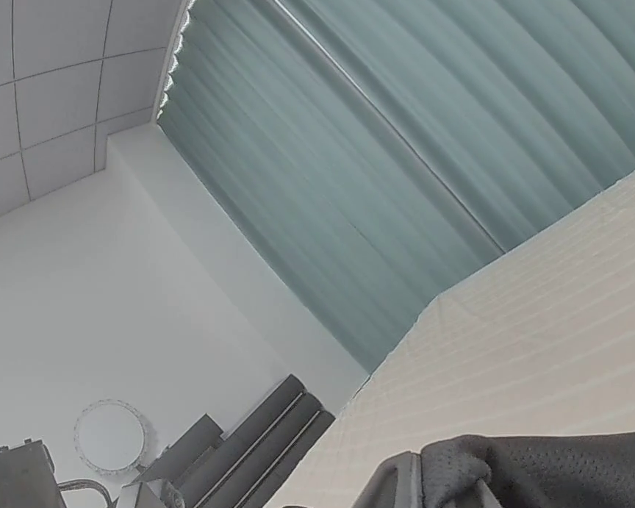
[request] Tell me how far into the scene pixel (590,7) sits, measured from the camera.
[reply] roughly 40.9 in
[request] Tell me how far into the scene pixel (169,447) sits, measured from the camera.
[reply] roughly 96.4 in
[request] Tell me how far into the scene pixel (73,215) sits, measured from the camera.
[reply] roughly 117.4 in
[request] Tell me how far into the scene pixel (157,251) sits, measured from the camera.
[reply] roughly 124.7 in
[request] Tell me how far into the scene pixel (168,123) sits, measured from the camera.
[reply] roughly 124.2 in
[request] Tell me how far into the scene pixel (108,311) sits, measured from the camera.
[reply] roughly 108.3 in
